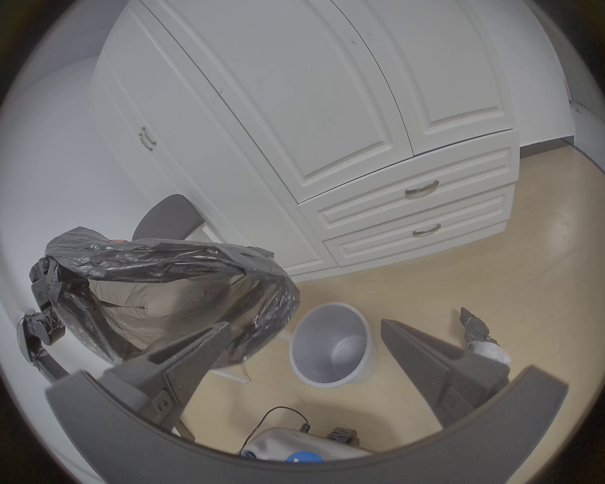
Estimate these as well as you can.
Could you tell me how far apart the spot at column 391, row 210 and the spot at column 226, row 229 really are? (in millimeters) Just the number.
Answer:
709
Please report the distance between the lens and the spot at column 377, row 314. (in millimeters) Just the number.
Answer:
573
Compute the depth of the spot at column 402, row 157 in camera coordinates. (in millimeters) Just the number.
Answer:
385
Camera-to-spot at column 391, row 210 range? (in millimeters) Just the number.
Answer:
494
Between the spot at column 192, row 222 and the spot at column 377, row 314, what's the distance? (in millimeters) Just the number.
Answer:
870
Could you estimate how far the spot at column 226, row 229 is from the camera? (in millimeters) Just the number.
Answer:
745
